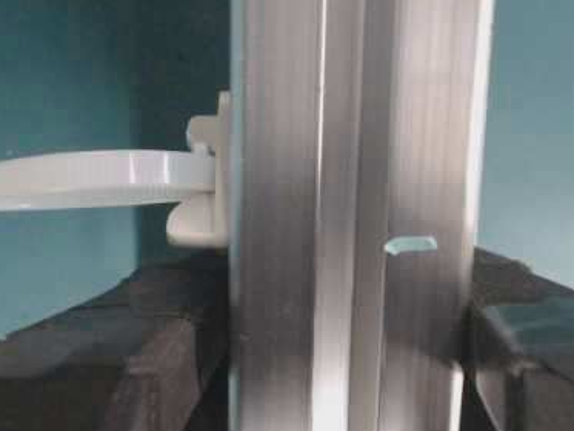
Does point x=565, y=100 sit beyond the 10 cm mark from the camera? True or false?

true

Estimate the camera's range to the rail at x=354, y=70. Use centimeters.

11.1 cm

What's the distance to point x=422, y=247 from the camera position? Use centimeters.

11.5 cm

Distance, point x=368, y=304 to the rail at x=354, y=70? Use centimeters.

2.8 cm

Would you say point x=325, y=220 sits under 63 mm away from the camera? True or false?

false

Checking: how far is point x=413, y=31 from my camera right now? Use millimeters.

109 mm

